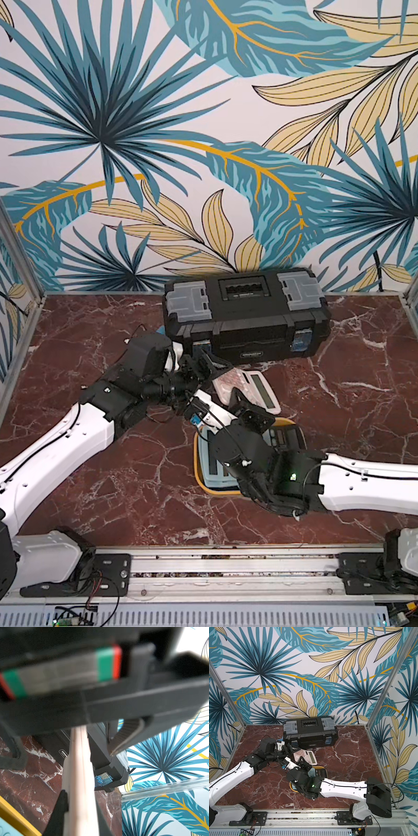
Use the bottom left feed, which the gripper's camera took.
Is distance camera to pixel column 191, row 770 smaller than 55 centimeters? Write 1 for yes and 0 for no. 0
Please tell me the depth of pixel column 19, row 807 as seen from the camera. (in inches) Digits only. 9.1
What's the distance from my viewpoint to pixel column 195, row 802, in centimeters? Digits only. 67.5
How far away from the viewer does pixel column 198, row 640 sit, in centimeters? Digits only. 49.6
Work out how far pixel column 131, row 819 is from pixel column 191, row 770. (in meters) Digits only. 0.401
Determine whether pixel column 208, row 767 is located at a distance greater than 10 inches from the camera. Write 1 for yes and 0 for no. 1
